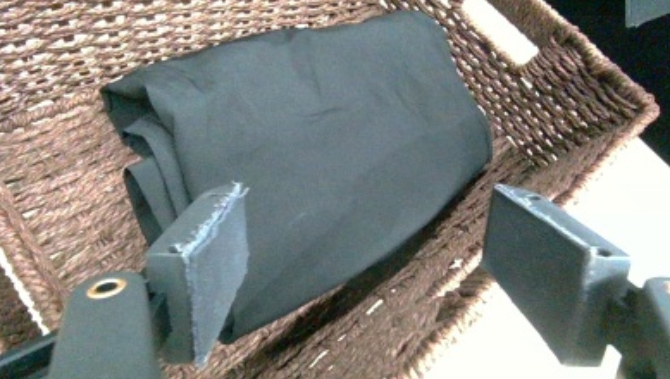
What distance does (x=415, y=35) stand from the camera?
0.306 metres

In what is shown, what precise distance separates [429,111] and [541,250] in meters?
0.236

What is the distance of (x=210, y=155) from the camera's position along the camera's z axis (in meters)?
0.197

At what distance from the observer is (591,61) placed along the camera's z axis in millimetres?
282

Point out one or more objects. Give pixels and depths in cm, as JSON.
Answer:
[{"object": "cloth", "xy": [321, 149], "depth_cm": 25.8}, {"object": "basket", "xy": [574, 88], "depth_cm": 30.1}]

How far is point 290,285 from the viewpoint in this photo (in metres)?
0.204

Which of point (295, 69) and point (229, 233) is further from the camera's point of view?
point (295, 69)

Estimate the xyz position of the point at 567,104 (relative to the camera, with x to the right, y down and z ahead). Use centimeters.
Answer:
(19.4, -7.1, 31.0)

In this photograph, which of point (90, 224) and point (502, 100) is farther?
point (502, 100)

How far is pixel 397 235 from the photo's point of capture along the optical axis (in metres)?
0.252

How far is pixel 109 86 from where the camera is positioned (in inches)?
8.93

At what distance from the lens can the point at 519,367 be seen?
287mm

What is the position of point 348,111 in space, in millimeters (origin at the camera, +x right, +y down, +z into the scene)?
(10, -60, 284)

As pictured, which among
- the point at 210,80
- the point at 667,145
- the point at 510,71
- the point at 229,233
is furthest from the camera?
the point at 667,145

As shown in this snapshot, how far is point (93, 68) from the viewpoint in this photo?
25.1 cm

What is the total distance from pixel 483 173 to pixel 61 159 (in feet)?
1.109

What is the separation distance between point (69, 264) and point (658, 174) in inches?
22.74

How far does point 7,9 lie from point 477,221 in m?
0.343
